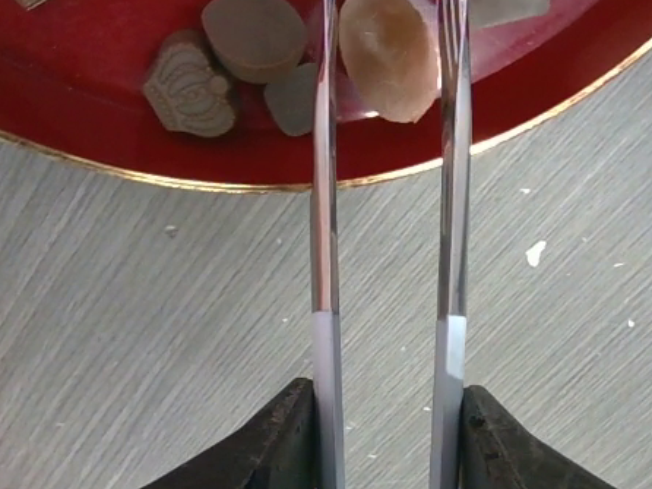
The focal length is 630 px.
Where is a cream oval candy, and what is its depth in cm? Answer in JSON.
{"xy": [388, 49], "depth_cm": 16.7}
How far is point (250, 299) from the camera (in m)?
0.228
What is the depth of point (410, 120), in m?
0.177
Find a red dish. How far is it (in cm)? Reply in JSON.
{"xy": [35, 73], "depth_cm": 16.9}
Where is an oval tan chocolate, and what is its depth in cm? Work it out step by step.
Location: (250, 19)
Endpoints: (215, 54), (296, 13)
Apparent span = sqrt((296 - 215)**2 + (54 - 13)**2) = 91 px
Physical span ~ 2.4 cm
Depth = focal length * physical span / apparent span = 630 * 2.4 / 91 = 16.6 cm
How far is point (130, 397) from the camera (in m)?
0.242
